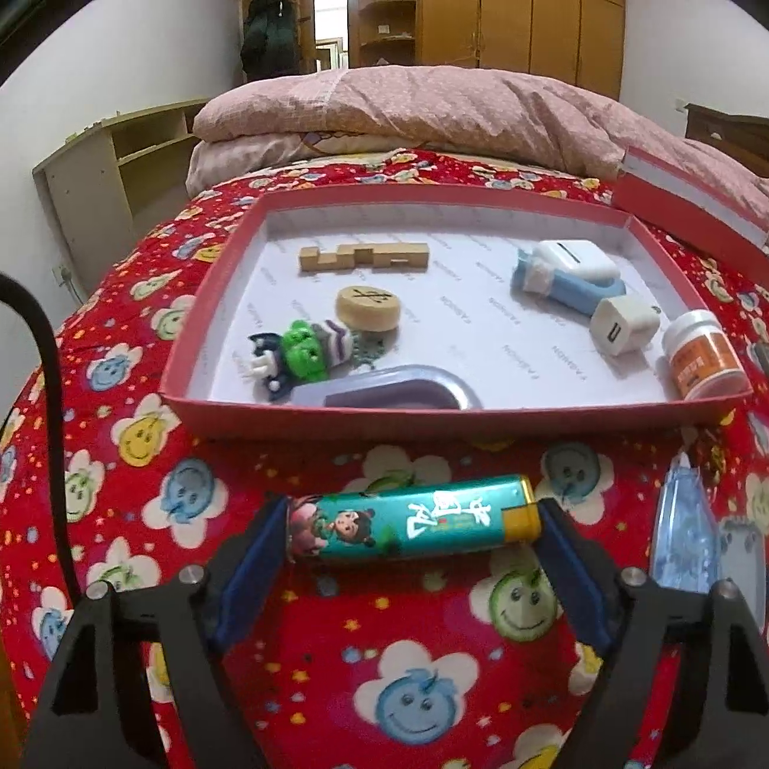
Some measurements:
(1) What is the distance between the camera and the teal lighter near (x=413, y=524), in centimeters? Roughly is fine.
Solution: It's 11 cm away.
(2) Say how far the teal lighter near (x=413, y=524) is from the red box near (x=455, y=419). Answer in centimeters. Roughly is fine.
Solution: The distance is about 4 cm.
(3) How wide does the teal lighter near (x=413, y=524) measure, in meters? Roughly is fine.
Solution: Roughly 0.02 m.
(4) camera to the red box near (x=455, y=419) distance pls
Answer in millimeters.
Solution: The depth is 121 mm.
